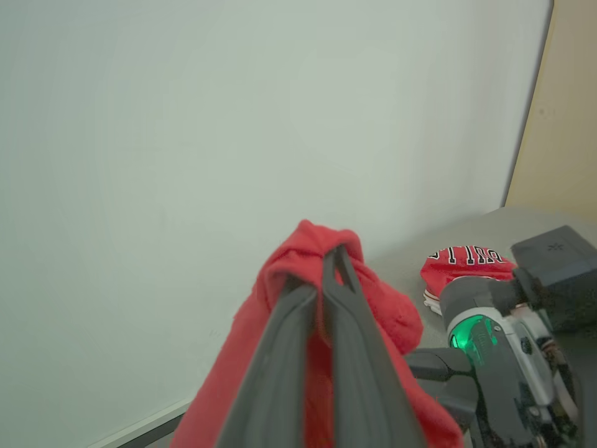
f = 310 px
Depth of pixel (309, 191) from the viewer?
674 millimeters.
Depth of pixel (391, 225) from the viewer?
905 millimeters.
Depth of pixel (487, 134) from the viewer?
1088 millimeters.
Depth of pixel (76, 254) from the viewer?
452 millimeters.
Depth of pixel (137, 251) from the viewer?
502 millimeters.
